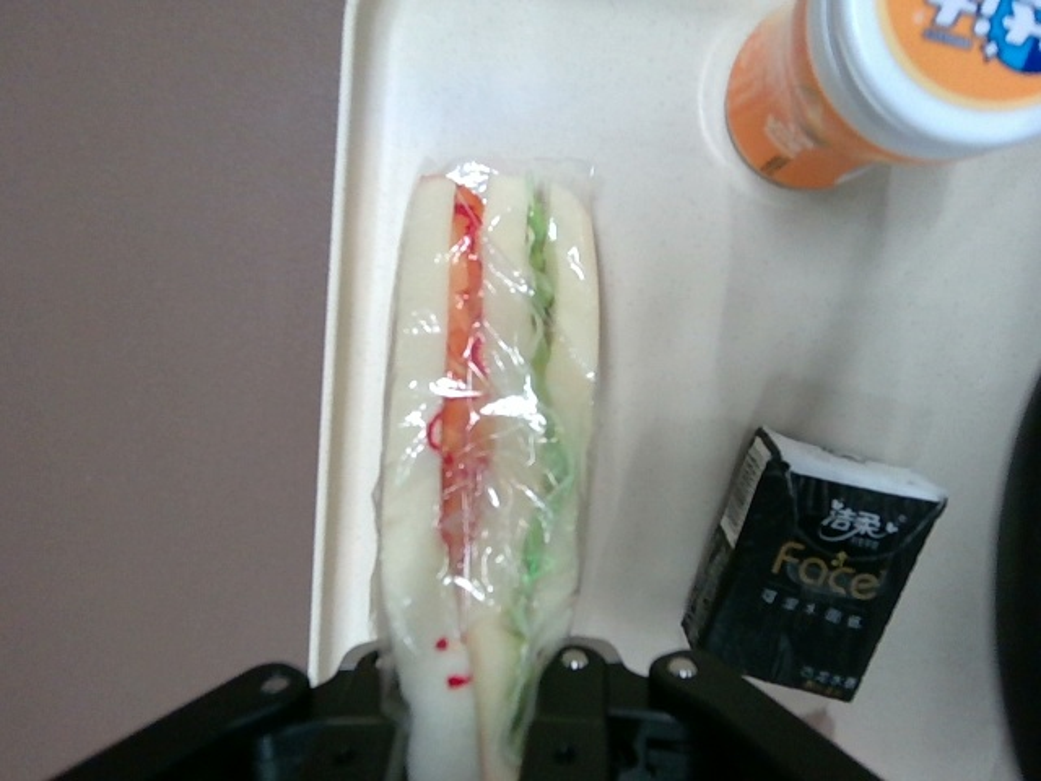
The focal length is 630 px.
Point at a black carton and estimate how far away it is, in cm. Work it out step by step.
Position in the image: (814, 562)
Edges: (767, 681), (851, 459)
Apparent size = sqrt((851 - 767)^2 + (681 - 459)^2) = 237 px
Actual size: about 7.2 cm
Depth = focal length * actual size / apparent size = 630 * 7.2 / 237 = 19.1 cm
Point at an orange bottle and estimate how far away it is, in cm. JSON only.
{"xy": [862, 83], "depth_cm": 10.6}
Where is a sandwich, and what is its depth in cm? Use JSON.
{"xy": [490, 441], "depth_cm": 14.1}
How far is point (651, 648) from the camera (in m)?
0.220
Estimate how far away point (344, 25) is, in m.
0.184
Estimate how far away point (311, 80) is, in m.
0.188
